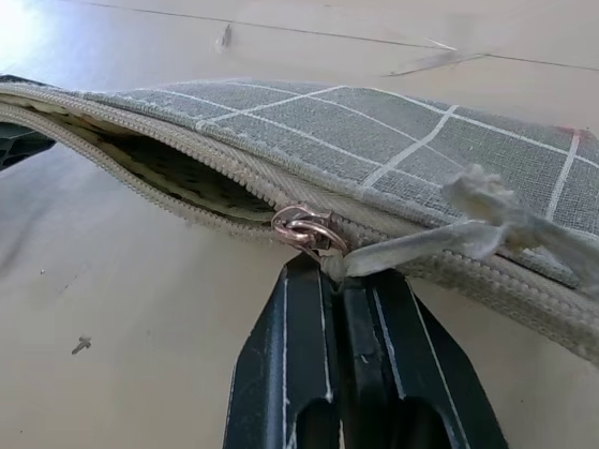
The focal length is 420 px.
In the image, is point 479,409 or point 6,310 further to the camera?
point 6,310

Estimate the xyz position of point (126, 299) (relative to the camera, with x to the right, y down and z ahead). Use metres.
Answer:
(-0.070, 0.030, 0.169)

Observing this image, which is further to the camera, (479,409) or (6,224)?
(6,224)

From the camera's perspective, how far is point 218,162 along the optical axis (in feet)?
0.297

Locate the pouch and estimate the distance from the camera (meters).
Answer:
(382,138), 0.122 meters

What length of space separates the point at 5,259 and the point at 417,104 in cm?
19.9

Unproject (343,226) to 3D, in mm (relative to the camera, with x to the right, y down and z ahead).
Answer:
(8, 0, 82)

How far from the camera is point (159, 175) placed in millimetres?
107

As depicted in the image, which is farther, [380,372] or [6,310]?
[6,310]

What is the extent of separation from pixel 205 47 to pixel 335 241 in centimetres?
22.9

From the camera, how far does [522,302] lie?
7.0 centimetres

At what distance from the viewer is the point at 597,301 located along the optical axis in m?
0.069

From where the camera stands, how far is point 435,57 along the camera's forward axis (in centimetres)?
21.4

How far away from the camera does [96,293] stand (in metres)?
0.175

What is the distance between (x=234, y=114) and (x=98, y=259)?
0.118 meters

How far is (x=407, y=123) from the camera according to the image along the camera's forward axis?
0.147 metres

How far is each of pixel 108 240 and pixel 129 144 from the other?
0.317 ft

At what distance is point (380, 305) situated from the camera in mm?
69
